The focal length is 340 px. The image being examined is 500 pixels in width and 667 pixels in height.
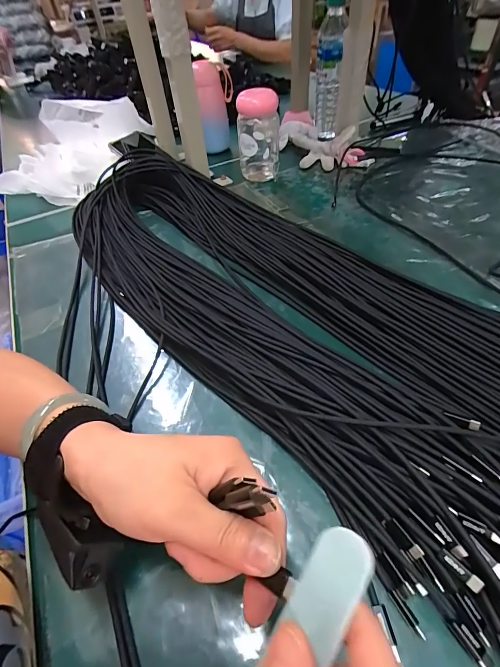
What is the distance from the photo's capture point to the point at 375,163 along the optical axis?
66.5cm

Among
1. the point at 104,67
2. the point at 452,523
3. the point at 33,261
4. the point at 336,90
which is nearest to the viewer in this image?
the point at 452,523

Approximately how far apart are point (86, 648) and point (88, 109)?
0.90 m

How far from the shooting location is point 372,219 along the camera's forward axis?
1.745 ft

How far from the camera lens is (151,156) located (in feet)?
1.94

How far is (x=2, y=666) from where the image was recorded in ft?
0.54

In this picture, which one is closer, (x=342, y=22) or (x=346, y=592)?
(x=346, y=592)

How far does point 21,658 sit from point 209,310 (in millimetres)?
290

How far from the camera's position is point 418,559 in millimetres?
220

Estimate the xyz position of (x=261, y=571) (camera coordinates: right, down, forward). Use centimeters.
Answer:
(0.5, 9.8, 14.0)

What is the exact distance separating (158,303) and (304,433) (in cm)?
23.1

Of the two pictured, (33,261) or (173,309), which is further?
(33,261)

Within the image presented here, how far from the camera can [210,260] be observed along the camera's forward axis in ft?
1.56

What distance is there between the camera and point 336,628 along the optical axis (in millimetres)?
116

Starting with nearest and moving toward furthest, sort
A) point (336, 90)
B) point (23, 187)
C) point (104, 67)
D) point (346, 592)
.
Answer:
point (346, 592)
point (23, 187)
point (336, 90)
point (104, 67)

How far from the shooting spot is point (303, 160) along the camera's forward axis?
675 mm

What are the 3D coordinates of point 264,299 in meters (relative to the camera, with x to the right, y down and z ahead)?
(0.018, -0.042, 0.415)

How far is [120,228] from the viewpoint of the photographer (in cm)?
50.5

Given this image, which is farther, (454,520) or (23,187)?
(23,187)

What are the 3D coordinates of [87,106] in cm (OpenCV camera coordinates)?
(-35.0, -49.1, 73.1)

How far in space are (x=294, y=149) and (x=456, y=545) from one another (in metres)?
0.77

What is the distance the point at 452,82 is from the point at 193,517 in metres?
1.11
